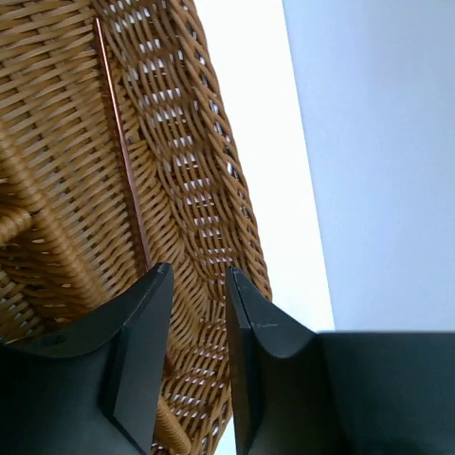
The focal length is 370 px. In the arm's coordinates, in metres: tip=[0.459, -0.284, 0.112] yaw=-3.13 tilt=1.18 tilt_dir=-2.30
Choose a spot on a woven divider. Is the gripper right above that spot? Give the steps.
Woven divider: at (27, 100)
Going straight down, the gripper lands at: (59, 250)
Error right in the image: about -0.012 m
Error up in the image: about 0.074 m
Image right, in the arm's axes = (cos(yaw), sin(yaw)) = (cos(-3.13), sin(-3.13)) = (-1.000, -0.012)
Image up, in the arm's axes = (-sin(yaw), cos(yaw)) = (0.012, -1.000)
Move = error right * image right + error up * image up = -0.012 * (-1.000, -0.012) + 0.074 * (0.012, -1.000) = (0.013, -0.074) m
Target = tip + move = (0.459, -0.284) + (0.013, -0.074) = (0.472, -0.358) m
Length of the move = sqrt(0.013^2 + (-0.074)^2) = 0.075 m
Lined up (within 0.02 m)? 0.075 >= 0.02, so no
